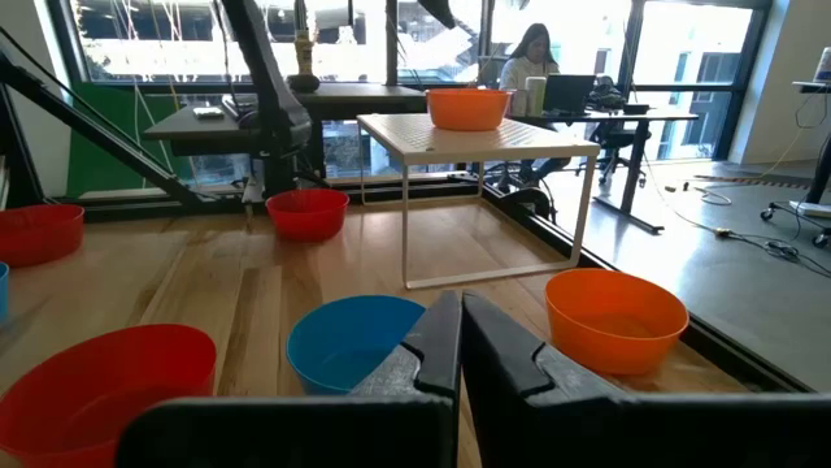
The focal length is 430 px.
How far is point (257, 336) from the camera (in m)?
0.401
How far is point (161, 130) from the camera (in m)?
1.021
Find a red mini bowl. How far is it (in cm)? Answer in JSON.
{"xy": [42, 228], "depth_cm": 52.5}
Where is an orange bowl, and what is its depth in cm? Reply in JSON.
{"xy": [618, 320], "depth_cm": 41.7}
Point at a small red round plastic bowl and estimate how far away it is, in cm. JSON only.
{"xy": [318, 222], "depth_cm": 60.6}
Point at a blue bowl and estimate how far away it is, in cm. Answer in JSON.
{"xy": [347, 336], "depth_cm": 37.3}
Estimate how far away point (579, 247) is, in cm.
53.0
